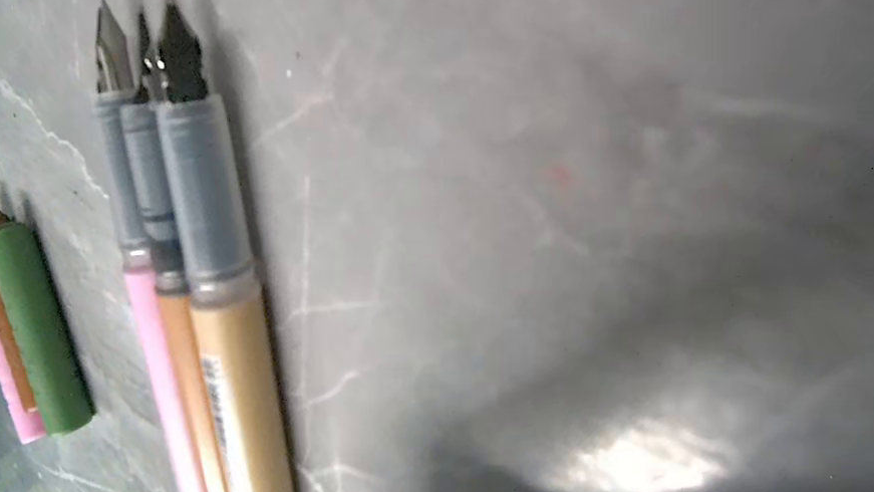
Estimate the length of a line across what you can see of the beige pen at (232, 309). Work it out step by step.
Actual size ≈ 1.2 cm
Edges: (190, 317), (263, 304)
Apparent size = √((263 − 190)² + (317 − 304)²) = 74 px
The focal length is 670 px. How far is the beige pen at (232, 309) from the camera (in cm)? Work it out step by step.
Depth = focal length × actual size ÷ apparent size = 670 × 1.2 ÷ 74 = 10.9 cm
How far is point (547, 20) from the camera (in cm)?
6.7
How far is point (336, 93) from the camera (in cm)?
9.0
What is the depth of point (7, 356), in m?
0.205
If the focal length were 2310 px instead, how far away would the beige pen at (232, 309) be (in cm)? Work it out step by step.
Depth = focal length × actual size ÷ apparent size = 2310 × 1.2 ÷ 74 = 37.5 cm
